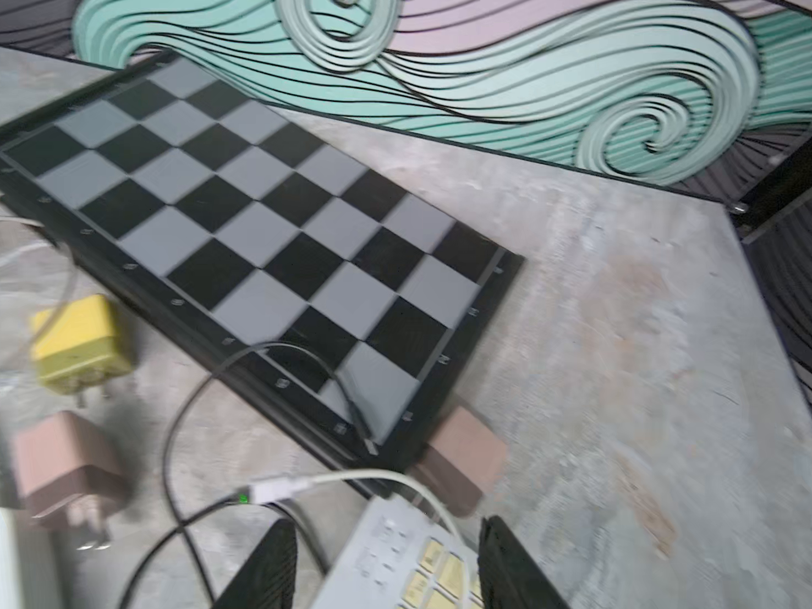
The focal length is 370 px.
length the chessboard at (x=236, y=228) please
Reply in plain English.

The overall length of the chessboard at (x=236, y=228) works out to 13.7 inches.

